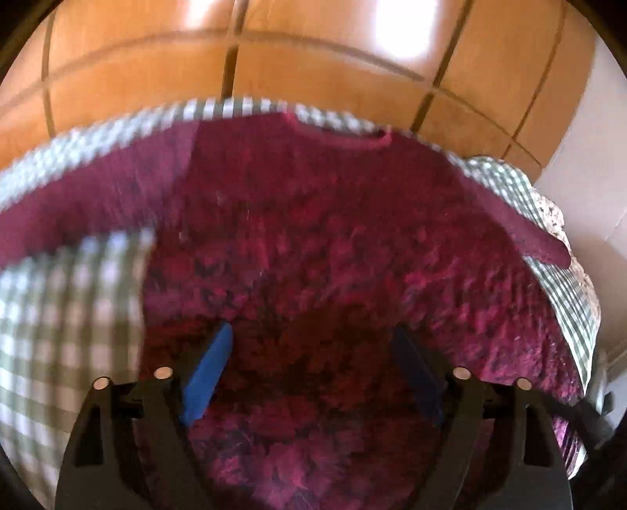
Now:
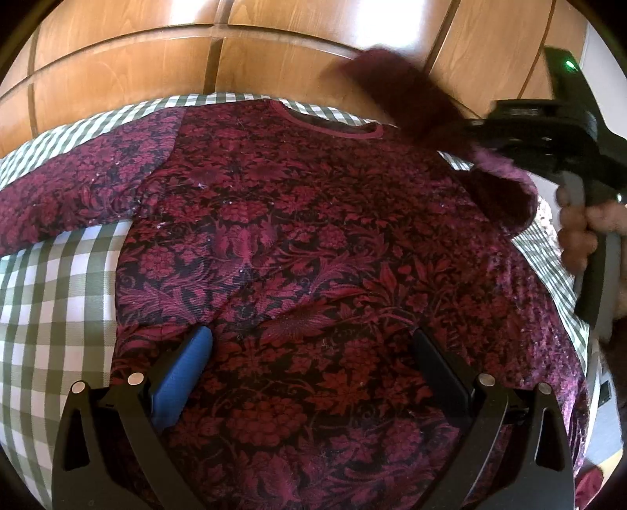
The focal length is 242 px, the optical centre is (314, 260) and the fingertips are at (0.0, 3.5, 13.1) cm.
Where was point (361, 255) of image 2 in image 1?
[368, 263]
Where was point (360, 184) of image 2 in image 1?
[367, 195]
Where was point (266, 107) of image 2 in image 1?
[278, 122]
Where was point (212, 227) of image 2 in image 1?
[231, 236]
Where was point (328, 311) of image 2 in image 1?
[339, 316]
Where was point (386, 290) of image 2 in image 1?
[390, 297]
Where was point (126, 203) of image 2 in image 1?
[147, 212]
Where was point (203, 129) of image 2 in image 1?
[218, 144]
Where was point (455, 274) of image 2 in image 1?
[456, 282]
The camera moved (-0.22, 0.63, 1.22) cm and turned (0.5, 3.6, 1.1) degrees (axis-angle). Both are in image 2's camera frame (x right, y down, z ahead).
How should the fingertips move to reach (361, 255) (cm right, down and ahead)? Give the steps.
Match in image 1: (368, 263)
Lens distortion: small
Without the rotation = (368, 263) rotated by (-0.5, -3.6, -1.1) degrees = (352, 264)
Parallax in x = 352 - 361 = -9 px, too small to triangulate
Estimated depth: about 14.3 cm
Right of the camera = (x - centre x) * depth / focal length = (361 - 314) * 14.3 / 242 = 2.8 cm
Down from the camera = (y - centre y) * depth / focal length = (255 - 260) * 14.3 / 242 = -0.3 cm
Offset = (right, down, depth) - fingertips = (2.8, -0.3, 14.3) - (0.0, 3.5, 13.1) = (2.8, -3.8, 1.2) cm
Between the fingers? no
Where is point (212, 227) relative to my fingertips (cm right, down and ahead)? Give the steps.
Match in image 1: (231, 236)
Lens distortion: too large to triangulate
Estimated depth: about 12.4 cm
Right of the camera: about -5.6 cm
Down from the camera: about -1.8 cm
Offset = (right, down, depth) - fingertips = (-5.6, -1.8, 12.4) - (0.0, 3.5, 13.1) = (-5.6, -5.3, -0.7) cm
Between the fingers? no
